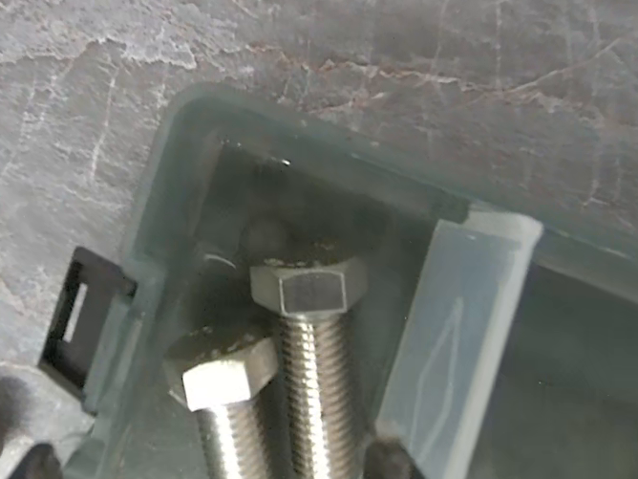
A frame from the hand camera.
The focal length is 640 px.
Query: How far back from the lens is point (109,114)? Answer in centimetres.
Result: 16.0 centimetres
Query: 7 centimetres — is point (366,37) closer than that to the camera?
Result: no
Query: Compute the depth of point (41,61) in camera coordinates. Answer in centimetres.
Result: 15.7 centimetres
Query: What's the depth of point (62,401) in this frame? Answer in centimetres.
Result: 16.5 centimetres
Query: From this vantage point, how far off is point (472,105)? Answer in centimetres.
Result: 16.9 centimetres
Query: What is the distance between the camera and point (280,315)? Answer in centimetres.
Result: 15.4 centimetres
